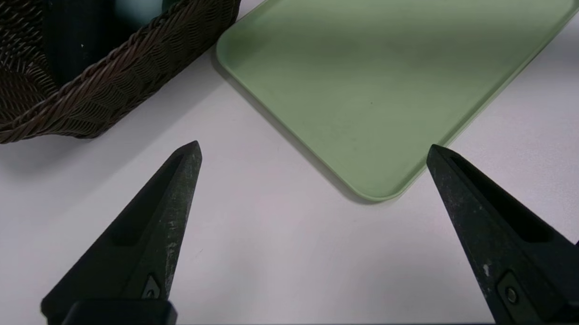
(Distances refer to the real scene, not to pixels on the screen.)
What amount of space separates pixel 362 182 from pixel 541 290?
236 mm

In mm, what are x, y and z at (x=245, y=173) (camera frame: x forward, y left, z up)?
(314, 45, -12)

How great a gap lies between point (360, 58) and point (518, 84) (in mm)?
174

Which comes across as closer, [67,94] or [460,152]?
[67,94]

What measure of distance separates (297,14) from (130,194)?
11.12 inches

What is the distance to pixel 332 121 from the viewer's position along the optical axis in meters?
0.32

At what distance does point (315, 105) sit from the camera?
33.1cm

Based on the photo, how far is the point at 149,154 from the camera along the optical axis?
12.87 inches

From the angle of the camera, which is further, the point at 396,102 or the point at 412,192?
the point at 396,102

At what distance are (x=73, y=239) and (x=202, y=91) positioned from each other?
20.2cm

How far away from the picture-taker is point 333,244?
0.941 feet

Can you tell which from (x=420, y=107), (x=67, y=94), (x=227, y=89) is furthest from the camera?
(x=227, y=89)

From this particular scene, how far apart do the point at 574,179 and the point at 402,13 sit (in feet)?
0.83

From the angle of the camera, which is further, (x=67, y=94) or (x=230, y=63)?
(x=230, y=63)

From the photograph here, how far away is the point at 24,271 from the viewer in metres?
0.29

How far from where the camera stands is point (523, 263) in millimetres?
71

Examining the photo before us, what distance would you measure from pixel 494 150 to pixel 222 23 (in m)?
0.32

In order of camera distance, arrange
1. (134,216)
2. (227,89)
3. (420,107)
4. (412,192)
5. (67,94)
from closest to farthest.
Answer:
(134,216) → (67,94) → (412,192) → (420,107) → (227,89)

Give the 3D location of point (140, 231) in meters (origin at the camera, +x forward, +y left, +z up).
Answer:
(0.077, 0.038, -0.018)

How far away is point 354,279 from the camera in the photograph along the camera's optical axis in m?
0.28

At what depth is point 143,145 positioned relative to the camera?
1.083ft

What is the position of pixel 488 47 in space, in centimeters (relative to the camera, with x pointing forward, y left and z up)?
(34.3, -22.6, 13.1)

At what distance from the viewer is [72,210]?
0.31 meters
